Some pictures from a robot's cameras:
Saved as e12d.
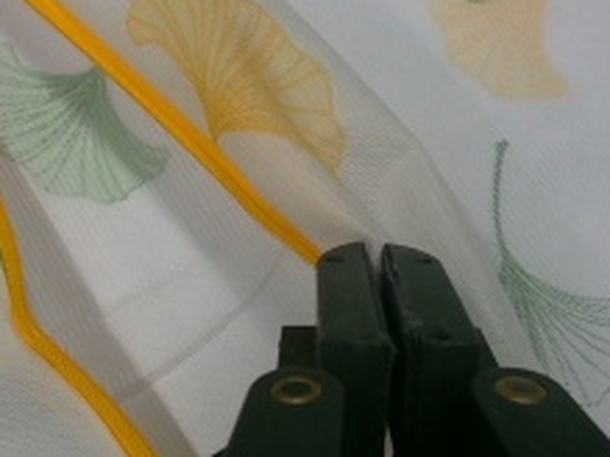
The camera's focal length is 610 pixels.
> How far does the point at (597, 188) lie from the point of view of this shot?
About 5.6 in
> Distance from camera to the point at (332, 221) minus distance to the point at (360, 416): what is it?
About 1.9 in
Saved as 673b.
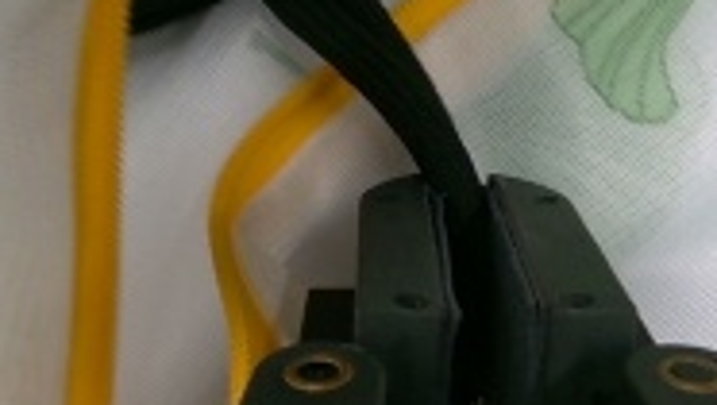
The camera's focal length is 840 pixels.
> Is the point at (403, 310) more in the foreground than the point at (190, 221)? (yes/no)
Yes
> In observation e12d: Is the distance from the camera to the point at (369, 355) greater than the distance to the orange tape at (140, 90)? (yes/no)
No
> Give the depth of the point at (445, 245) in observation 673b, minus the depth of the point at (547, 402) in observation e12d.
0.9 in
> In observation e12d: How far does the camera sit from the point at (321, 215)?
About 5.0 in
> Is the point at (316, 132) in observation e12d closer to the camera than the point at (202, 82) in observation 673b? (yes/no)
No
